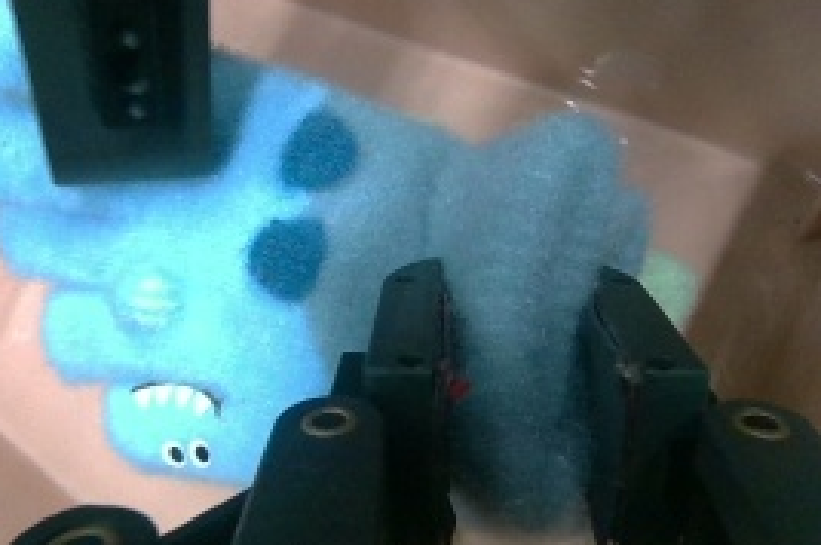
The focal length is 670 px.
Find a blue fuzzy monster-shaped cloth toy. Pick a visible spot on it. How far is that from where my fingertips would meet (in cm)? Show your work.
Where the fingertips would meet: at (500, 341), depth ~ 11.4 cm
Blue fuzzy monster-shaped cloth toy: at (215, 274), depth ~ 10.1 cm
Ahead = object depth - fingertip depth = 10.1 - 11.4 = -1.3 cm
Right of the fingertips ~ -4.4 cm
Down from the fingertips ~ -1.1 cm
Total distance = sqrt(ahead**2 + right**2 + down**2) = sqrt((-1.3)**2 + (-4.4)**2 + (-1.1)**2) = 4.7 cm
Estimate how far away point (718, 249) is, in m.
0.16
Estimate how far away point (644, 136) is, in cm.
16.8
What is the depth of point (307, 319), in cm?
9.9
